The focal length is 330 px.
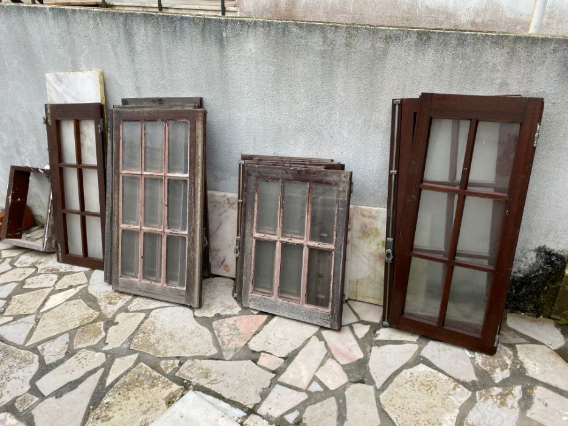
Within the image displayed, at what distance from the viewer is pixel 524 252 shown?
290 cm

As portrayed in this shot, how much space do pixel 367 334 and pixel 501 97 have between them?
2031 mm

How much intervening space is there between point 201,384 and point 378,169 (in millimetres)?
2228

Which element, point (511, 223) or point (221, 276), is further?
point (221, 276)

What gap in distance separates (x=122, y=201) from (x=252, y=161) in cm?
136

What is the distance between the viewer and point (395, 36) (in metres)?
2.68

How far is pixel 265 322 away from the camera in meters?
2.91

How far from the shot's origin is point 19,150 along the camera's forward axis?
14.0 feet

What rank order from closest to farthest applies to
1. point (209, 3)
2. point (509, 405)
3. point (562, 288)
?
point (509, 405) → point (562, 288) → point (209, 3)

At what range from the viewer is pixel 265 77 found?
3062mm

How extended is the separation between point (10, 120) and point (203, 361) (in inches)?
158

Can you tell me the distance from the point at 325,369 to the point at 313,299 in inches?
23.7

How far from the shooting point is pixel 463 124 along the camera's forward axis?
243cm

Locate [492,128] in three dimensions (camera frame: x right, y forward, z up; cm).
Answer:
(148, 236, 60)

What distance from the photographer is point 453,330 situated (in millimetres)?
2621

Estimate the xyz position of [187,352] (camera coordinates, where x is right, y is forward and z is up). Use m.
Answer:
(-0.74, 2.56, -1.08)

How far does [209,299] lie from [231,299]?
21cm

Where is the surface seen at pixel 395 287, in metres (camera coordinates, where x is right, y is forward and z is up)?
(0.93, 2.76, -0.62)

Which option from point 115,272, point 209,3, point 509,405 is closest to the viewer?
point 509,405

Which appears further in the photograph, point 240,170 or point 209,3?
point 209,3

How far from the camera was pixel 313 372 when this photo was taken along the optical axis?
239 centimetres

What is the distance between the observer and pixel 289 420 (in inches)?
79.6
